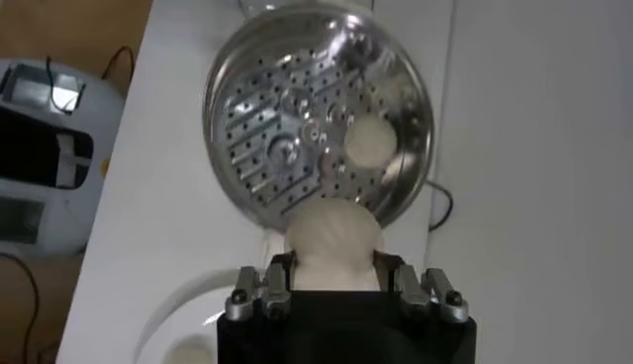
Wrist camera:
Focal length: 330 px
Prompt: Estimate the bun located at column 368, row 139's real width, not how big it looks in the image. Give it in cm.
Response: Around 7 cm, I'd say.

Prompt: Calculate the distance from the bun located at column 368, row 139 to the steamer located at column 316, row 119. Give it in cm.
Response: Roughly 8 cm.

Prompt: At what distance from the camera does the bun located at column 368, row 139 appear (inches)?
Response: About 18 in.

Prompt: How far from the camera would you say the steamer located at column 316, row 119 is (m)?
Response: It's about 0.47 m away.

